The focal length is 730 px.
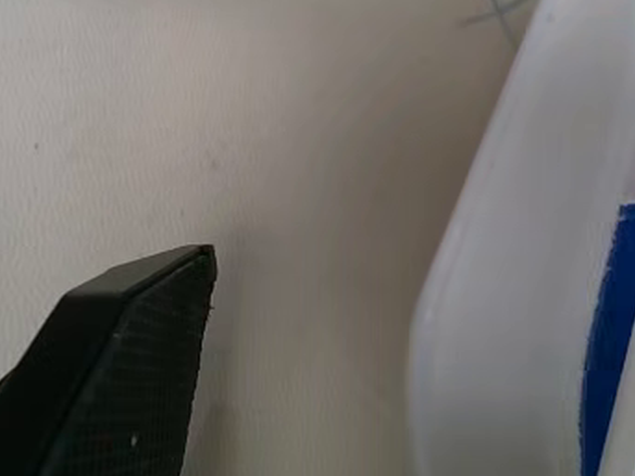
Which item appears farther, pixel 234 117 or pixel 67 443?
pixel 234 117

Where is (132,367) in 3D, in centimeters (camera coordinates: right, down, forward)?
(-1.8, 1.3, 7.5)

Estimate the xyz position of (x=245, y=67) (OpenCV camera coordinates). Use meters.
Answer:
(-0.013, -0.031, 0.134)

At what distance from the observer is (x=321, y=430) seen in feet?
0.38

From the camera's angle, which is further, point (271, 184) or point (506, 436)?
point (271, 184)

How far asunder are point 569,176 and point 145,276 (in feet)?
0.17

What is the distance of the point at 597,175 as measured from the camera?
0.09 meters

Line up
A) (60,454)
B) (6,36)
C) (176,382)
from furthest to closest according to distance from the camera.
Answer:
(6,36), (176,382), (60,454)

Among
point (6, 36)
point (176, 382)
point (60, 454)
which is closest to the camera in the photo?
point (60, 454)

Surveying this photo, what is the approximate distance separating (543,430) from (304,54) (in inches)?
3.39

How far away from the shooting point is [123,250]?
0.12 meters

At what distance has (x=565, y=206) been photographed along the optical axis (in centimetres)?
8.7

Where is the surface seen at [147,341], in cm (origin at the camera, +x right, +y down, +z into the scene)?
(-1.8, 1.1, 7.9)

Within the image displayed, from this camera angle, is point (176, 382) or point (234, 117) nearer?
point (176, 382)

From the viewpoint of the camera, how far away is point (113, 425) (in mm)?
71

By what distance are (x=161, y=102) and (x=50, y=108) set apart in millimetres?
17

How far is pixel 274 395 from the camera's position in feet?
0.38

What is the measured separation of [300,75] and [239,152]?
0.067 ft

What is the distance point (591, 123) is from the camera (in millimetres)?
92

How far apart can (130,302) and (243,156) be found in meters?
0.06

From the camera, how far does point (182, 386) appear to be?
9.1 centimetres

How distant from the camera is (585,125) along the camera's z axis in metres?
0.09
